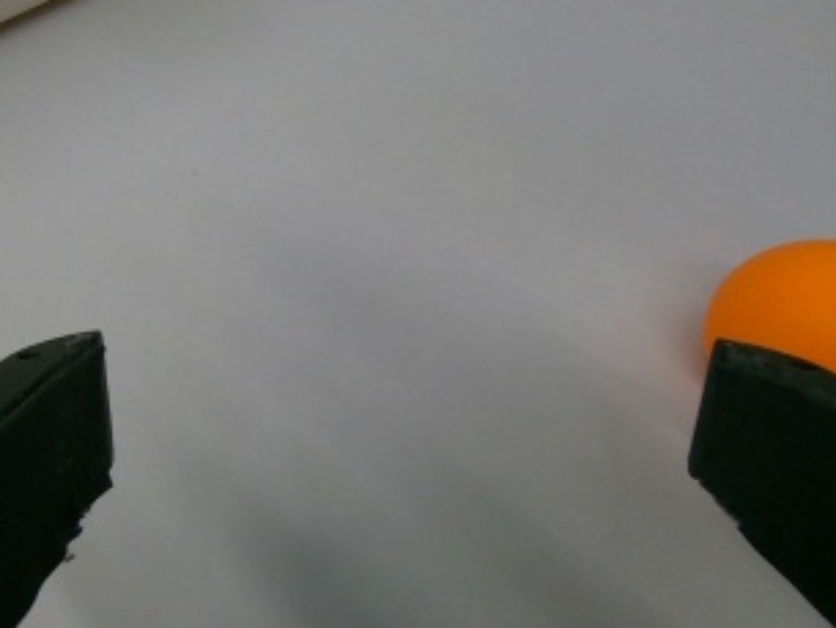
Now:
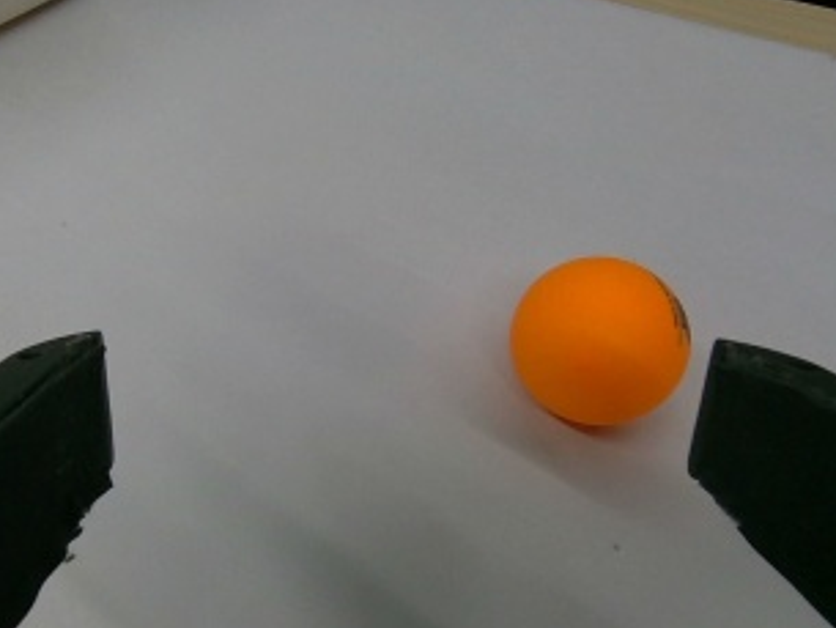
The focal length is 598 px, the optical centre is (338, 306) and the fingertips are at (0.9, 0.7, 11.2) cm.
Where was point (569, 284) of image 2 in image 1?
[777, 271]
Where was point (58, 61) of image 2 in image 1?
[174, 10]
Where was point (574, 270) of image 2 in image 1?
[787, 255]
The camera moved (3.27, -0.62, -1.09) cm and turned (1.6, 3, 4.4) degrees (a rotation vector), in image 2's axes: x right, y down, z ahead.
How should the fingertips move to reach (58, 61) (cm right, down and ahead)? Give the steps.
Match in image 1: (174, 10)
Lens distortion: small
With the camera's turn undone = (174, 10) rotated by (-1.6, -3, -4.4) degrees = (120, 40)
Disparity in x = 120 − 58 = 62 px
Pixels from centre = 120 − 338 = -218 px
Depth = (focal length × move right − pixels from centre × move ahead) ÷ disparity = (598 × 3.27 − (-218) × (-1.09)) ÷ 62 = (1955.46 − 237.62) ÷ 62 = 1717.84 ÷ 62 = 27.7 cm
Right of the camera = (x − centre x) × depth ÷ focal length = (58 − 338) × 27.7 ÷ 598 = -13.0 cm
Down from the camera = (y − centre y) × depth ÷ focal length = (61 − 306) × 27.7 ÷ 598 = -11.3 cm
From the fingertips = (right, down, depth) − fingertips = (-13.0, -11.3, 27.7) − (0.9, 0.7, 11.2) = (-13.9, -12.0, 16.5) cm
Between the fingers? no
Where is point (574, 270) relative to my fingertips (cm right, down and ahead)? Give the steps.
Match in image 1: (787, 255)
Lens distortion: small
With the camera's turn undone = (787, 255) rotated by (-1.6, -3, -4.4) degrees = (734, 242)
Disparity in x = 734 − 574 = 160 px
Pixels from centre = 734 − 338 = 396 px
Depth = (focal length × move right − pixels from centre × move ahead) ÷ disparity = (598 × 3.27 − 396 × (-1.09)) ÷ 160 = (1955.46 − (-431.64)) ÷ 160 = 2387.1 ÷ 160 = 14.9 cm
Right of the camera = (x − centre x) × depth ÷ focal length = (574 − 338) × 14.9 ÷ 598 = 5.9 cm
Down from the camera = (y − centre y) × depth ÷ focal length = (270 − 306) × 14.9 ÷ 598 = -0.9 cm
From the fingertips = (right, down, depth) − fingertips = (5.9, -0.9, 14.9) − (0.9, 0.7, 11.2) = (5.0, -1.6, 3.7) cm
Between the fingers? no
